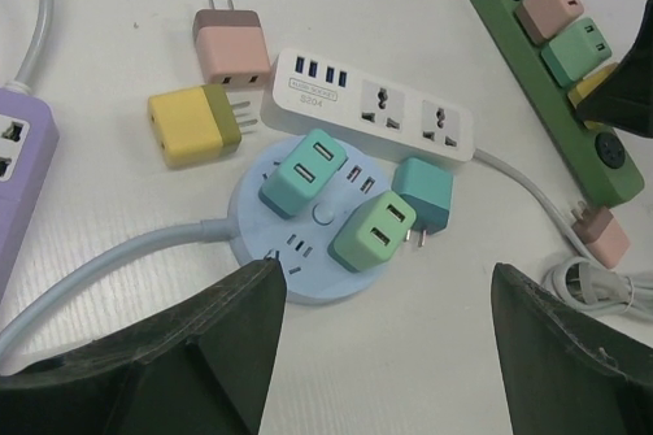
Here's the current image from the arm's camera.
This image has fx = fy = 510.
Suppose wrapping paper unrolled sideways across the frame reached the green power strip first and the yellow plug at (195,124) second. Which edge, left or right, did it start at? Format: JSON

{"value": "right"}

With a horizontal ruler's zero at the left edge of the photo, which has the larger reading, the yellow plug or the socket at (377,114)? Format: JSON

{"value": "the socket"}

Suppose a hand presses on the camera-view left side of the green power strip and shoves it sideways; will the green power strip go away from the gripper or toward the gripper? Format: JSON

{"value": "away from the gripper"}

If the camera's view of one object were obstructed by the other after lining them up, which would be getting obstructed, the green power strip or the yellow plug? Format: JSON

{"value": "the green power strip"}

Ranking the objects by how close they appear to the image's bottom edge, closest first, does the socket rank above the green power strip? Format: JSON

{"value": "no"}

